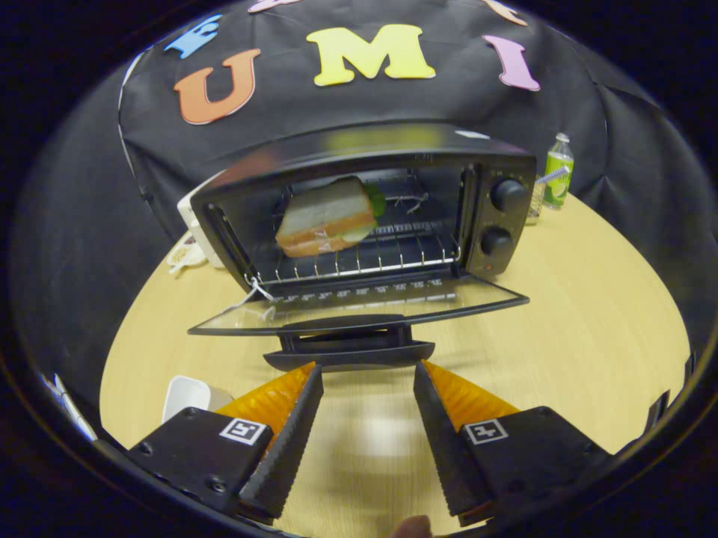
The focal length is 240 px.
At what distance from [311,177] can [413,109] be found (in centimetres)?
60.1

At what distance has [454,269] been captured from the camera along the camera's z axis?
0.270 m

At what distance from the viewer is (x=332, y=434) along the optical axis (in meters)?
0.156

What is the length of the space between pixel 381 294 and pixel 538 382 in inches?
8.36

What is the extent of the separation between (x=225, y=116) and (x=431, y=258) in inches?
31.28

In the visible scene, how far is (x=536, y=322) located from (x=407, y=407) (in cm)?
18.8

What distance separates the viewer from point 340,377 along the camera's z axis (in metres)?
0.209

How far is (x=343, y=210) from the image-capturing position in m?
0.273

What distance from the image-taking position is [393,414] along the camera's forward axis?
0.556ft

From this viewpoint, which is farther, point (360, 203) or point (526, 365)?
point (360, 203)

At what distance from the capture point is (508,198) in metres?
0.188

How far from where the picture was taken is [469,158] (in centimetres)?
17.1

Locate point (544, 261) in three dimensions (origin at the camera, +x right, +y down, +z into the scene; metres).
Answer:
(0.286, -0.014, 0.293)

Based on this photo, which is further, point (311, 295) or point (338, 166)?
point (311, 295)

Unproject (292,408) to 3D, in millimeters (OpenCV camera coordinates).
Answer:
(-32, 74, 91)

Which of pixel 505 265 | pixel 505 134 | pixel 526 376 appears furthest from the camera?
pixel 505 134

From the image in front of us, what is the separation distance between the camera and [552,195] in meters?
0.377
